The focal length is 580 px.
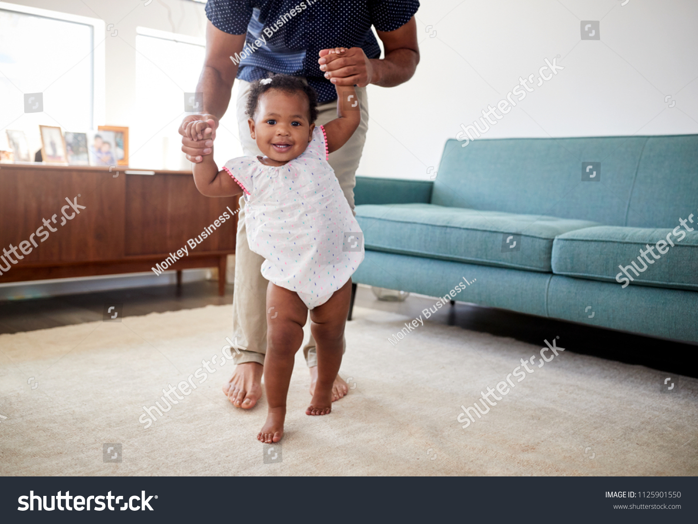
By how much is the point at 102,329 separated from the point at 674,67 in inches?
94.9

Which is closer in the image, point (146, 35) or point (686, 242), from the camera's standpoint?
point (686, 242)

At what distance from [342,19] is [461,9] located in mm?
1974

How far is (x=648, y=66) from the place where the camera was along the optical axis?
236 centimetres

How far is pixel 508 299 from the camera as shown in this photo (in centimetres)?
188

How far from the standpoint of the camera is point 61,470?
1.01 m

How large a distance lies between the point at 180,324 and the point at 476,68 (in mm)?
1907

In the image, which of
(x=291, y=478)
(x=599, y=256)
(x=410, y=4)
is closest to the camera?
(x=291, y=478)

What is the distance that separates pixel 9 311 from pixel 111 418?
1.43m

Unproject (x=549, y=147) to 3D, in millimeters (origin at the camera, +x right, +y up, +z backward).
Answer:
(838, 476, -2420)

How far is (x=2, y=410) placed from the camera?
128 cm

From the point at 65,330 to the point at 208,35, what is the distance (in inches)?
49.1

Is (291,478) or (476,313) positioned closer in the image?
(291,478)

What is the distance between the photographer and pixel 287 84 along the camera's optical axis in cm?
110

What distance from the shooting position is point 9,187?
84.7 inches

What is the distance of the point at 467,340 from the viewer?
2111mm

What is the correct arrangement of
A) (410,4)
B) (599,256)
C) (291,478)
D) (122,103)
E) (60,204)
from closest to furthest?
(291,478) < (410,4) < (599,256) < (60,204) < (122,103)

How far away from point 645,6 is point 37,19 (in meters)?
2.63

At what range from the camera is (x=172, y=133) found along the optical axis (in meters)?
3.15

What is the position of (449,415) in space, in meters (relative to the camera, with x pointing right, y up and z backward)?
(0.23, -0.36, -1.35)

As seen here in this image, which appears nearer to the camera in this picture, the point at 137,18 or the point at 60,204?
the point at 60,204

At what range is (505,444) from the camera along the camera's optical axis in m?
1.18

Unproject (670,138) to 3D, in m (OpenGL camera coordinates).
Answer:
(1.17, 0.45, -2.12)
